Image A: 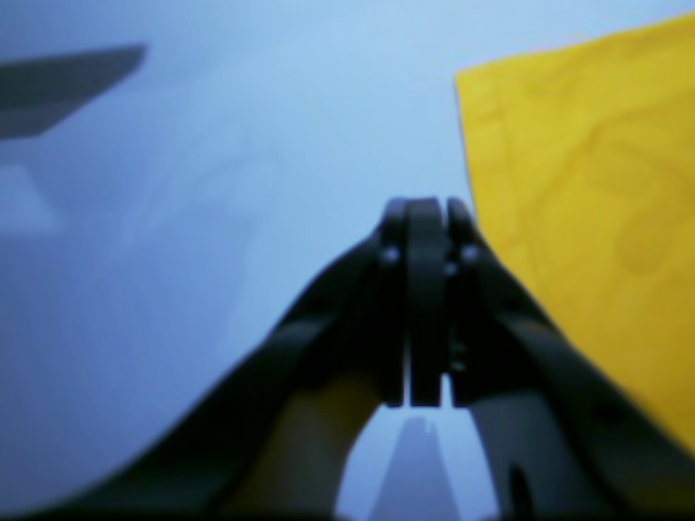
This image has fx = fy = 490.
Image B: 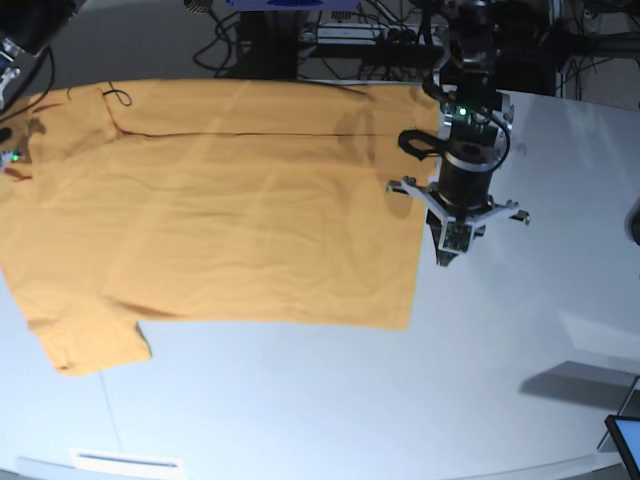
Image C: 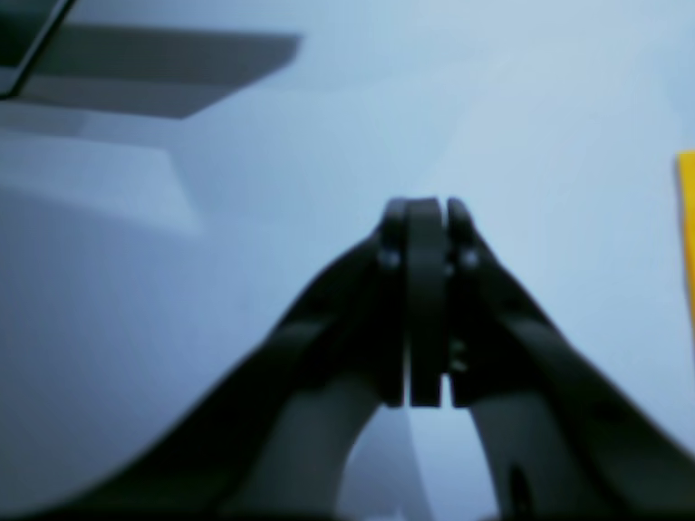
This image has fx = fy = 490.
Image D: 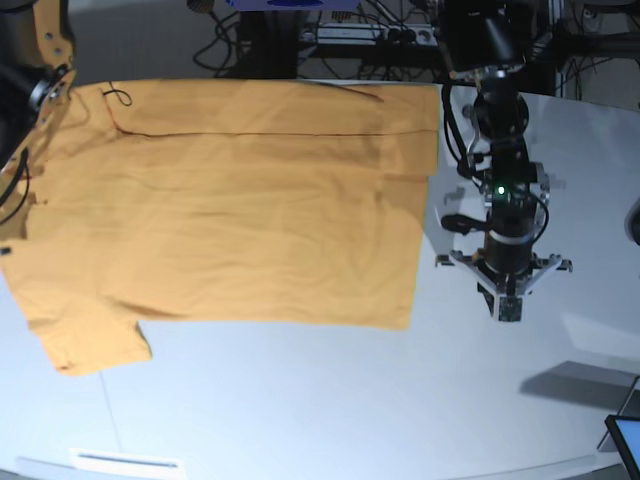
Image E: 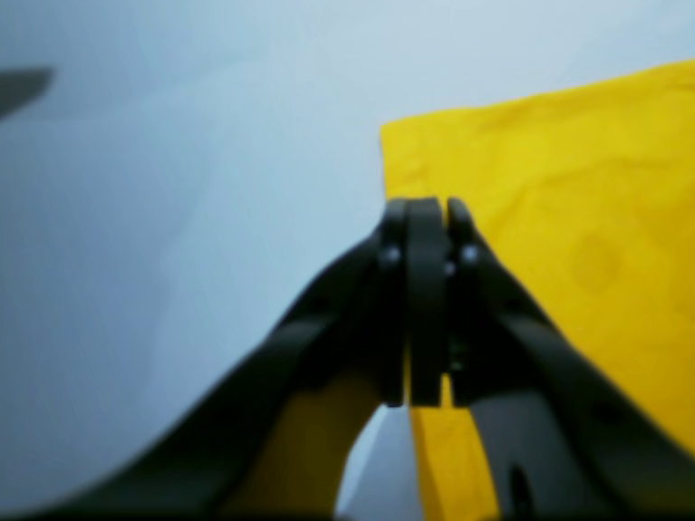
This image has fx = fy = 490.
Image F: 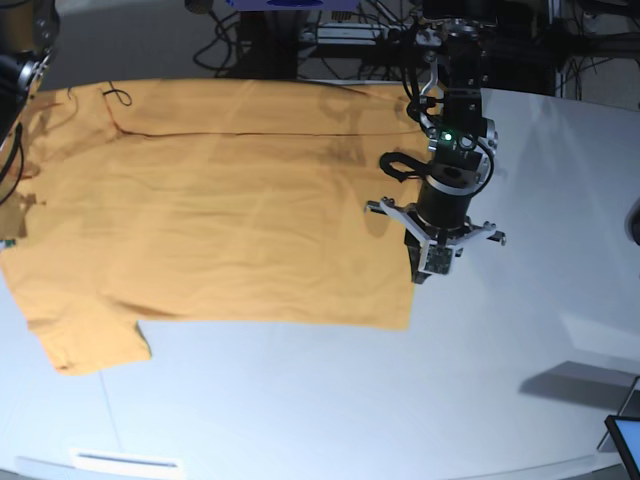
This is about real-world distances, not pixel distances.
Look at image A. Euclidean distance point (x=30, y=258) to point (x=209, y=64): 186 mm
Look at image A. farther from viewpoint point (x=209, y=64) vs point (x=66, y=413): point (x=209, y=64)
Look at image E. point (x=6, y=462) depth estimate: 263 mm
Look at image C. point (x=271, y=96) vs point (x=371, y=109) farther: point (x=271, y=96)
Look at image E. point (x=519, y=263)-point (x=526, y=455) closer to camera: point (x=526, y=455)
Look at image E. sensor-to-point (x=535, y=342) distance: 74 mm
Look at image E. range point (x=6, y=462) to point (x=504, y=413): 272 mm
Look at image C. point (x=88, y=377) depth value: 349 mm
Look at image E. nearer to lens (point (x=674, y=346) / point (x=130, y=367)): point (x=674, y=346)
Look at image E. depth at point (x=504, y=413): 81 mm
